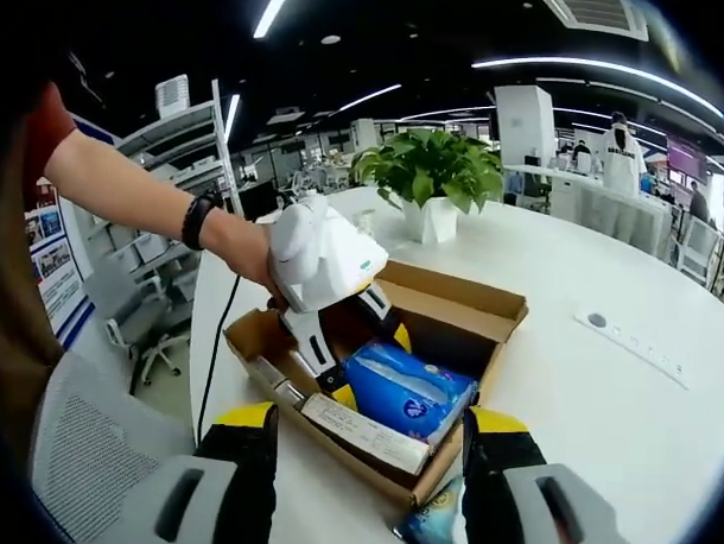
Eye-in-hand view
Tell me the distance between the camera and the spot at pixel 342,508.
5.9 inches
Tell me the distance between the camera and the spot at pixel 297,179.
222.2 inches
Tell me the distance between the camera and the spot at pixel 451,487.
4.8 inches
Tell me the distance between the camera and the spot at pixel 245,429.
2.8 inches
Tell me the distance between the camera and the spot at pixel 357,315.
10.2 inches
